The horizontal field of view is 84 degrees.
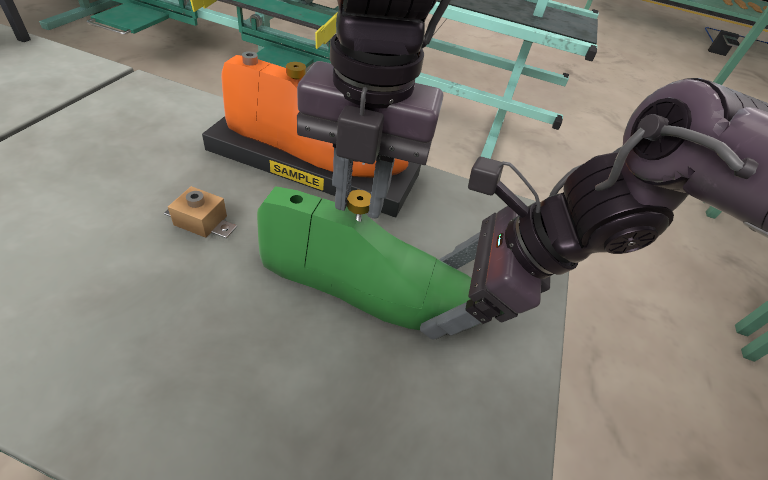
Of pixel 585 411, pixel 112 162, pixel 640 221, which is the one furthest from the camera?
pixel 585 411

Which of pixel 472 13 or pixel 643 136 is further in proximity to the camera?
pixel 472 13

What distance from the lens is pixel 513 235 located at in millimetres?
391

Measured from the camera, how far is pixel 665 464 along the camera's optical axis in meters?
1.22

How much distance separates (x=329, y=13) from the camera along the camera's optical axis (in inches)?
91.08

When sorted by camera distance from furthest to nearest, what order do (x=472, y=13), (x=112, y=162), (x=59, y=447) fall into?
(x=472, y=13) > (x=112, y=162) > (x=59, y=447)

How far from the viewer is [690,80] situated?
10.66 inches

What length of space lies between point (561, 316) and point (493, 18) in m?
1.53

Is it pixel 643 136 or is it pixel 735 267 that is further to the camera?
pixel 735 267

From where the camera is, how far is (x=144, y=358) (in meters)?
0.42

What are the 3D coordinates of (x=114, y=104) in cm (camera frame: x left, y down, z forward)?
(43.8, -22.0, 69.8)

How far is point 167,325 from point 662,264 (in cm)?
193.0

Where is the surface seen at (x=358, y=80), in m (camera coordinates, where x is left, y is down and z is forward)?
(0.018, -0.112, 0.302)

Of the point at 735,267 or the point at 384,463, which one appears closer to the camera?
the point at 384,463

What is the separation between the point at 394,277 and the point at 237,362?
18.0 centimetres

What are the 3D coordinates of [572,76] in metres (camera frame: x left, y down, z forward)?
(-1.303, -1.130, 2.965)

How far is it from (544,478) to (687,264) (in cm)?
181.7

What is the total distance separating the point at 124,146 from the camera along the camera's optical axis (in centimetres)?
63.0

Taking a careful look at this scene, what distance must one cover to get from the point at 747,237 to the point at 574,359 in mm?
1267

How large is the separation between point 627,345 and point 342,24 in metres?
1.57

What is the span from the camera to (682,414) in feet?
4.38

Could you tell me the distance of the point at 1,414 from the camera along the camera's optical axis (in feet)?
1.22

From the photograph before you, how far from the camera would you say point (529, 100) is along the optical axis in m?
2.64
